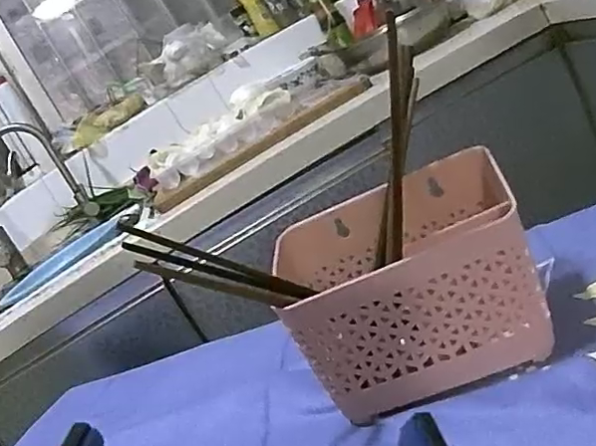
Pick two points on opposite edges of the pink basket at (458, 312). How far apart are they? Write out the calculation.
Actual span: about 15.6 cm
Edge pixels: (290, 331), (528, 246)
Span in the image = sqrt((528 - 290)^2 + (331 - 246)^2) = 253 px
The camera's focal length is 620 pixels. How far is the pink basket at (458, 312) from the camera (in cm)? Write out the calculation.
Distance from the camera = focal length * actual span / span in the image = 620 * 15.6 / 253 = 38.2 cm
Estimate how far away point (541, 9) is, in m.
0.859
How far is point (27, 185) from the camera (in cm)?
134.4
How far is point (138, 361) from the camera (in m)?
0.919
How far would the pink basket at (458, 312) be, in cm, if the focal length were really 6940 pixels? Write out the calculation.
Distance from the camera = focal length * actual span / span in the image = 6940 * 15.6 / 253 = 427.9 cm
